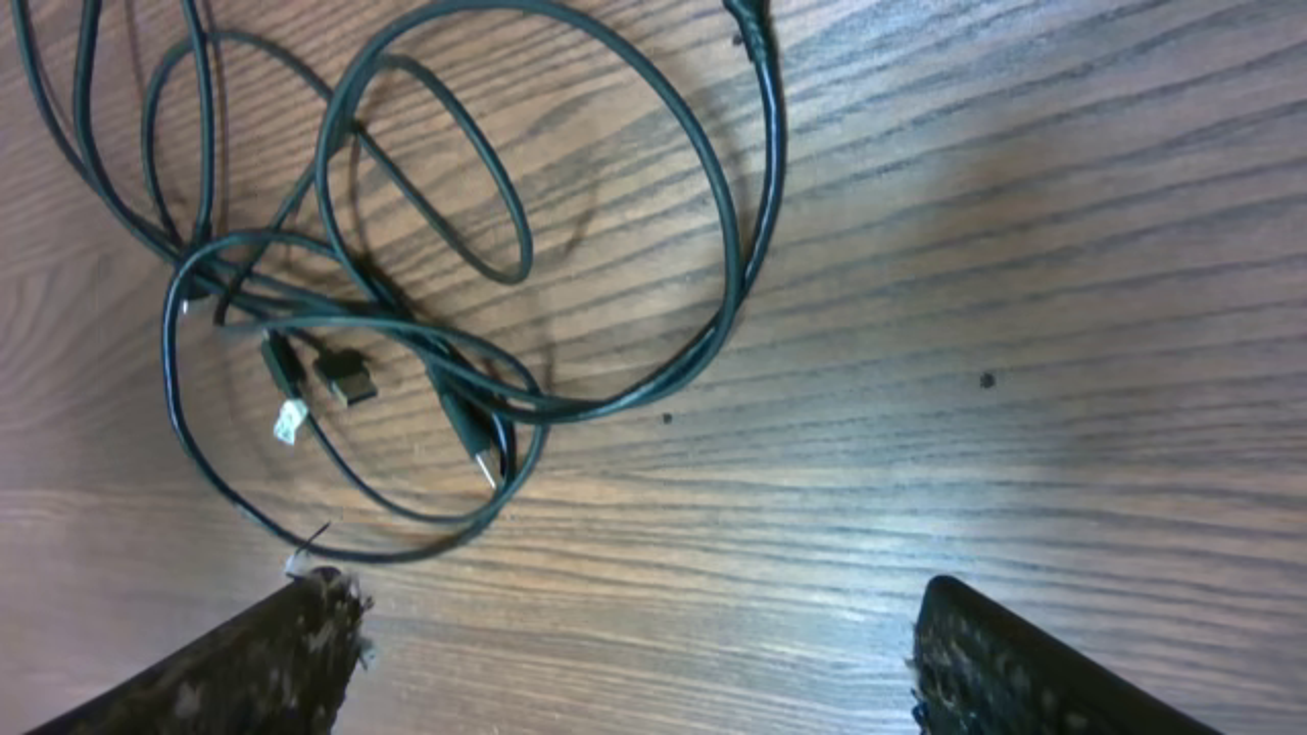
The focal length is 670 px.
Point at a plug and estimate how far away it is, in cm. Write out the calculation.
Position in the image: (342, 374)
Edge pixels: (334, 352), (355, 403)
Apparent size = √((355 - 334)² + (403 - 352)²) = 55 px
Actual size ≈ 2.2 cm
Distance from the camera = focal length · actual size / apparent size = 670 · 2.2 / 55 = 26.8 cm
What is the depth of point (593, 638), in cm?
26.2
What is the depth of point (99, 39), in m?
0.259
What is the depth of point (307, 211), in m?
0.246
